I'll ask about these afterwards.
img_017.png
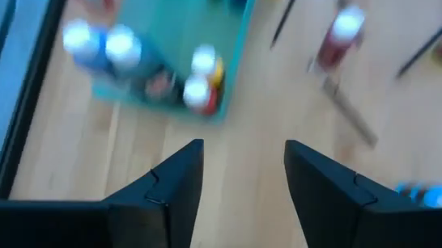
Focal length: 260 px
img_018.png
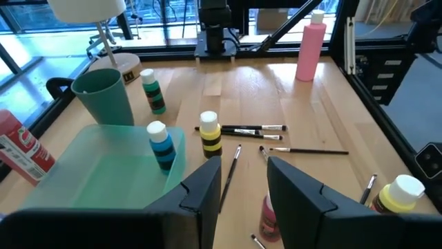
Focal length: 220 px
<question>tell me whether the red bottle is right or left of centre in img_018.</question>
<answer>left</answer>
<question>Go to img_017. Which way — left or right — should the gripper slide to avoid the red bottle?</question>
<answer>left</answer>
